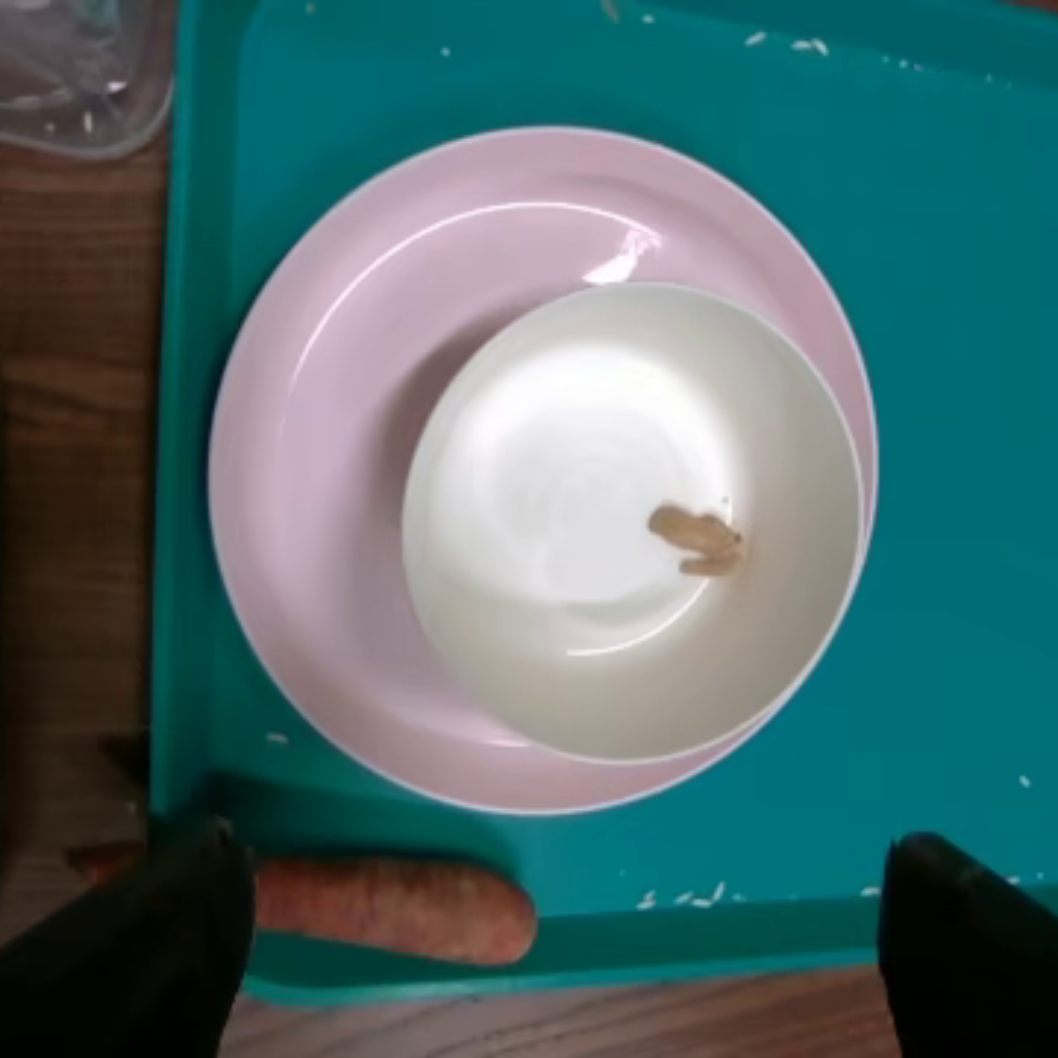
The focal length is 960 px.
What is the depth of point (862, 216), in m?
0.294
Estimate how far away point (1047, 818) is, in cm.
34.3
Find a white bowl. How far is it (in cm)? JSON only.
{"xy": [642, 401], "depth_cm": 27.4}
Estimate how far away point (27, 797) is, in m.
0.256
